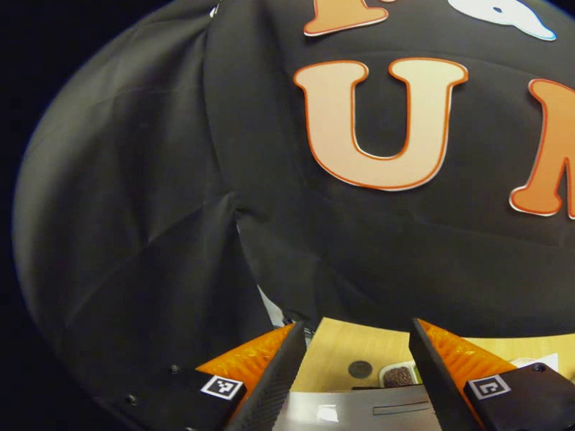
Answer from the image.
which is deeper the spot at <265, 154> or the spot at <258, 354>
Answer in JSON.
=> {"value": "spot at <265, 154>"}
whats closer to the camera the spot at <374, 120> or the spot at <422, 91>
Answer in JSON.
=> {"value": "spot at <422, 91>"}
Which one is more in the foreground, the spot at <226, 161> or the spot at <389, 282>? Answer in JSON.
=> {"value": "spot at <389, 282>"}
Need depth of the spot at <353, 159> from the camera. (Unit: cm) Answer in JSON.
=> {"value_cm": 44.7}
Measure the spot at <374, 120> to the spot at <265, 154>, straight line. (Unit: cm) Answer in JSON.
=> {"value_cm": 30.9}
